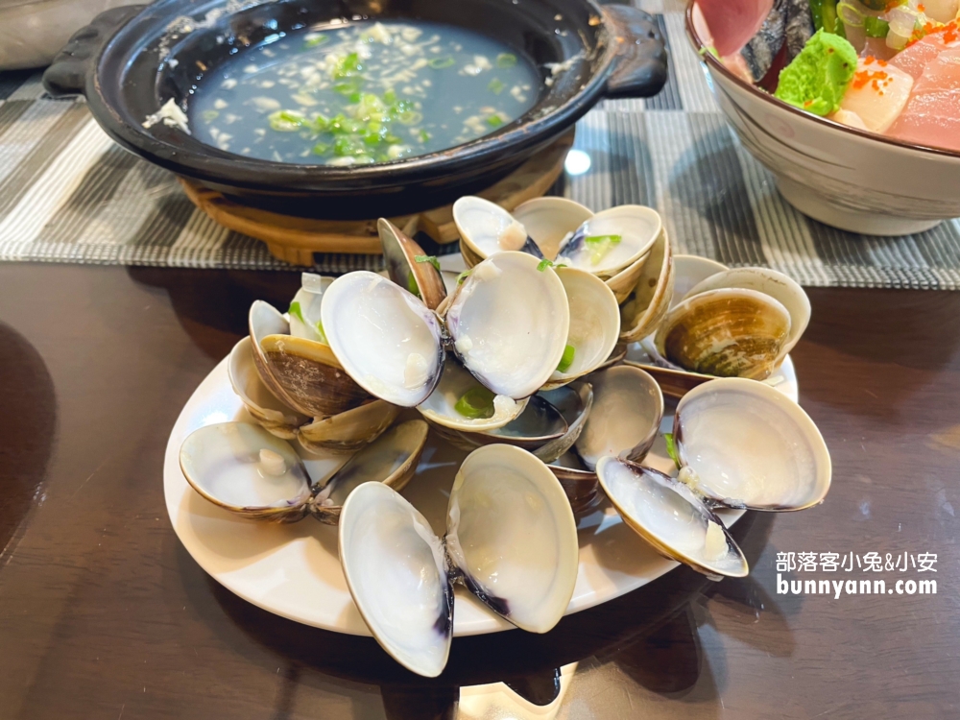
The physical width of the sashimi slice at (x=876, y=93) comes out to 0.034 m.
The estimate for the length of the open clam shell at (x=478, y=553) is 0.073 m.
The camera sees the white plate at a depth of 0.247 m.
The camera is separated from the open clam shell at (x=478, y=553) by 0.241 m.
In the real world, the longest dimension of the clam at (x=283, y=472) is about 0.081 m.
Judging by eye, the wooden trivet is 0.368 m from the camera.
